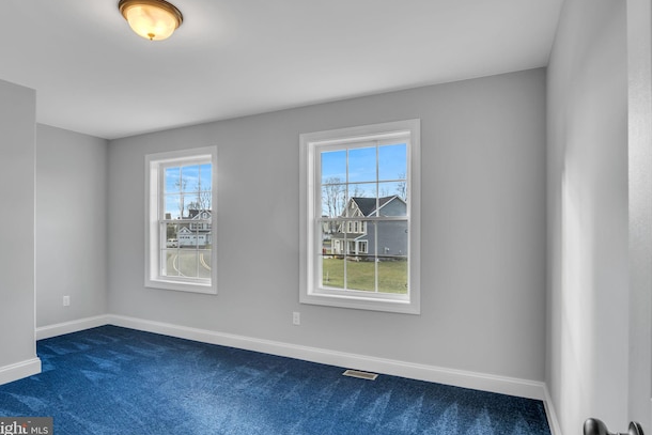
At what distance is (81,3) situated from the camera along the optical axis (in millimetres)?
2075

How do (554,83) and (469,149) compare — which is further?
(469,149)

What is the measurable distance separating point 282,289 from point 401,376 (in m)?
1.42

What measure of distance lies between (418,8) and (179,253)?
3.96 meters

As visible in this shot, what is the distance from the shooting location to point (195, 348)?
4110mm

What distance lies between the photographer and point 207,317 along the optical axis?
4.40m

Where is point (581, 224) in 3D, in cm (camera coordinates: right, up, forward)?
(115, -3, 172)

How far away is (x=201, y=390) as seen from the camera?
121 inches

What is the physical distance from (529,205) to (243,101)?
2724 millimetres

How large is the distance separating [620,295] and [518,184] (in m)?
2.02

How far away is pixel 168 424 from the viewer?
2.55 metres

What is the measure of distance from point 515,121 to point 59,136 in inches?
202

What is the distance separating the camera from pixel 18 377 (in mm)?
3276

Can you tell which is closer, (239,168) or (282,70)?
(282,70)

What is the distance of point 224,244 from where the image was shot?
170 inches

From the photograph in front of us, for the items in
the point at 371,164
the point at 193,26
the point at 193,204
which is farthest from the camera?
the point at 193,204

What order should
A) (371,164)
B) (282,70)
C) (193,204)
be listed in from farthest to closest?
1. (193,204)
2. (371,164)
3. (282,70)

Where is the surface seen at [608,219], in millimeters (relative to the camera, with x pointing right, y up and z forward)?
(950, -7, 1291)

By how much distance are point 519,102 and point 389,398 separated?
2530 mm

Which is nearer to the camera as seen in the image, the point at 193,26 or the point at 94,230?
the point at 193,26

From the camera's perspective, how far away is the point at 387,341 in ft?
11.3

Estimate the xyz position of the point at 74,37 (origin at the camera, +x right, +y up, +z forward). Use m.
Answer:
(-1.66, 1.18, 2.46)

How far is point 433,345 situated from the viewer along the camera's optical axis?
328cm
